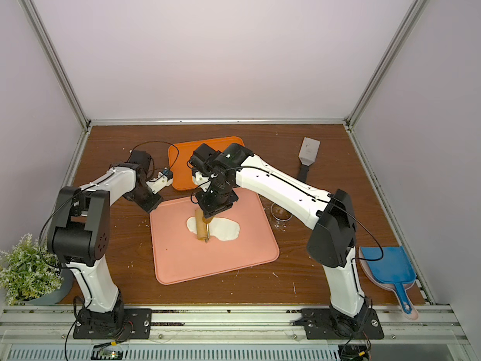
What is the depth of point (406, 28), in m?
0.910
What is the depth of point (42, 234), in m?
0.480
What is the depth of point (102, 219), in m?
0.508
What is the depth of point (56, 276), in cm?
70.5
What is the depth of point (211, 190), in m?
0.703
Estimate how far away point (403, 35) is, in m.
0.929
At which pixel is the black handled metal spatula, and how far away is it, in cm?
(307, 155), 112.4 cm
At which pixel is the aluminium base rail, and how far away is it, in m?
(47, 333), 0.746 m
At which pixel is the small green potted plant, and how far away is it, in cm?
(26, 272), 67.5 cm
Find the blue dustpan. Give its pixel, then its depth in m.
(396, 272), 0.821 m
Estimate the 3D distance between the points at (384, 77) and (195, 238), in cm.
91.0
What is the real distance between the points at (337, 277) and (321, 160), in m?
0.606
